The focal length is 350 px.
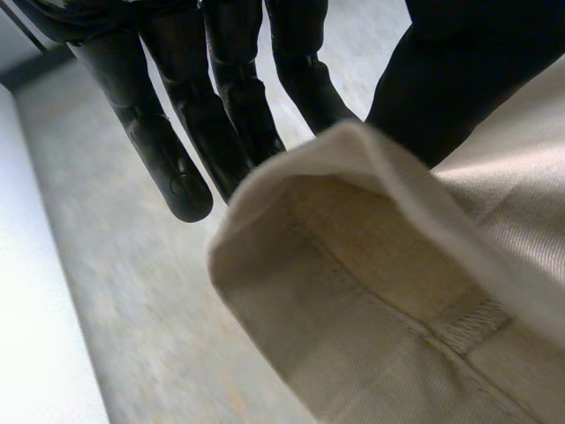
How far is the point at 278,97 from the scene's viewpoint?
36.82 inches

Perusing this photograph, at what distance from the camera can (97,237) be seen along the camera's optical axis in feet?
2.727

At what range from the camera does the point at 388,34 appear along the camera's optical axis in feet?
3.232

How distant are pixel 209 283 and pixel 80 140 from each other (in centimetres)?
60.8

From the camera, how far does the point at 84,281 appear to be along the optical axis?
784mm

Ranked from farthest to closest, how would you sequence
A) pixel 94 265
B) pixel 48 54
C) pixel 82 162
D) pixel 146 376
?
1. pixel 48 54
2. pixel 82 162
3. pixel 94 265
4. pixel 146 376

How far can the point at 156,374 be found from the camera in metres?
0.669

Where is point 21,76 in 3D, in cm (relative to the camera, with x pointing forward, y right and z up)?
(112.6, -85.8, 45.4)

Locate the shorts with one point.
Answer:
(397, 309)

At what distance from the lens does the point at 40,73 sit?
114.3cm

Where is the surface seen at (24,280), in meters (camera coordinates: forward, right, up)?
(0.675, -0.509, -0.129)

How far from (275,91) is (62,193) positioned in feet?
2.069

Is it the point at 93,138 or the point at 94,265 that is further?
the point at 93,138

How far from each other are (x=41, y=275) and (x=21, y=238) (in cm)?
9.2

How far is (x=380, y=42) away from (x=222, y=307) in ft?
2.722

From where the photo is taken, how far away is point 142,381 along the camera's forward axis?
2.193 ft

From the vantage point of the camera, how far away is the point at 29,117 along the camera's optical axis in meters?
1.064

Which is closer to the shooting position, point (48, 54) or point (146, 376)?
point (146, 376)
